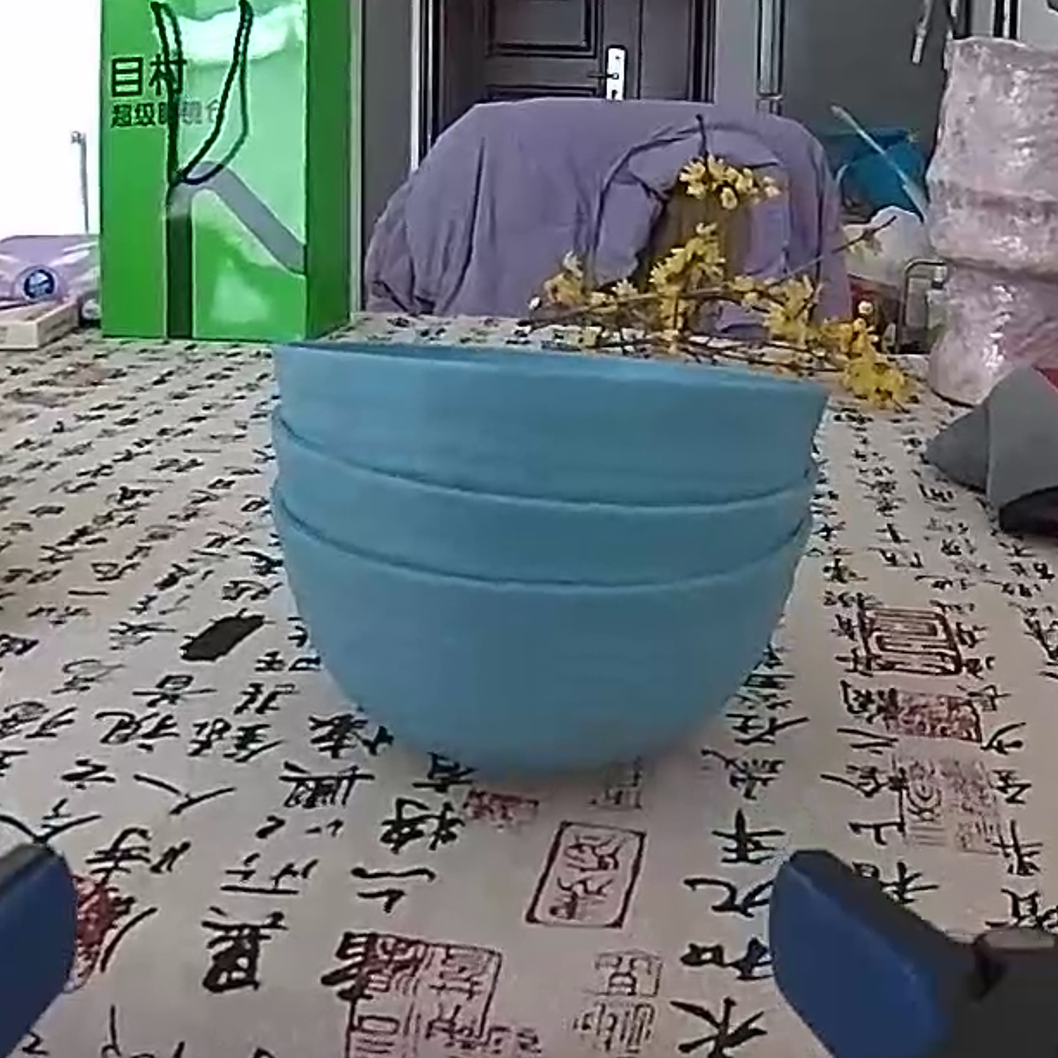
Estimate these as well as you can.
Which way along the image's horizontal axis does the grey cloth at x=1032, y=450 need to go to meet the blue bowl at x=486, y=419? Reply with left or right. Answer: left
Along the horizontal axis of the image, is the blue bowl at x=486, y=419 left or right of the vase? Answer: left
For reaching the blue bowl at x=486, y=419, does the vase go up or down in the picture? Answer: down
